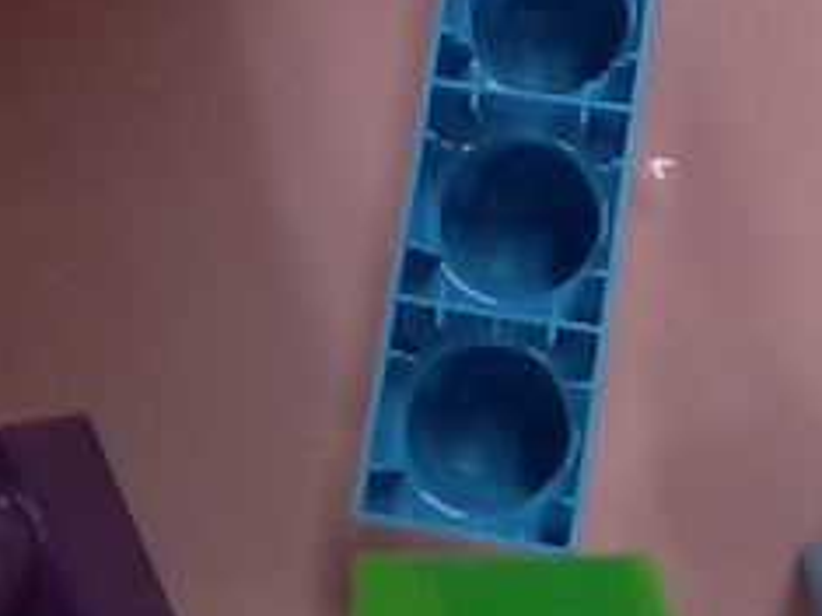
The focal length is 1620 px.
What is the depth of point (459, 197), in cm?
25.2
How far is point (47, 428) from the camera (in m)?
0.25
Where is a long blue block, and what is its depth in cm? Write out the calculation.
Pixel: (498, 313)
Opposite edges: (420, 96), (631, 127)
Size in the image = √((631 − 420)² + (127 − 96)²) = 213 px
Real size ≈ 3.2 cm
Distance from the camera = focal length × real size / size in the image = 1620 × 3.2 / 213 = 24.3 cm
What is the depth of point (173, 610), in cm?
26.7
